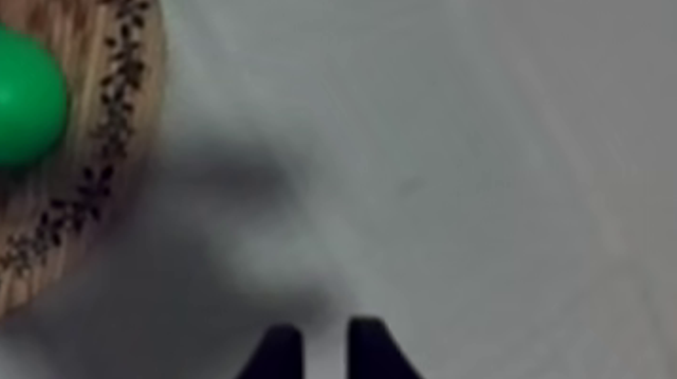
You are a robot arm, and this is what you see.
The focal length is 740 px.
Between the spot at pixel [571, 338] and the spot at pixel [19, 182], the greater distance from the camera belongs to the spot at pixel [571, 338].
As the crow flies, the spot at pixel [420, 235] to the spot at pixel [190, 95] is 15.4 centimetres.
Relative to the camera, the spot at pixel [190, 95] sits at a depth of 39.5 centimetres.
